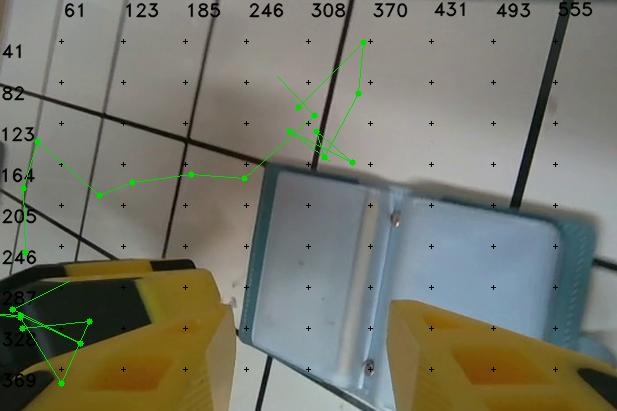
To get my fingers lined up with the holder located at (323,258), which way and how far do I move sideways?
0.8 cm to the right
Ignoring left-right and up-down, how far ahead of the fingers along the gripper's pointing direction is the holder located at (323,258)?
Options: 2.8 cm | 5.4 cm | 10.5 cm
10.5 cm
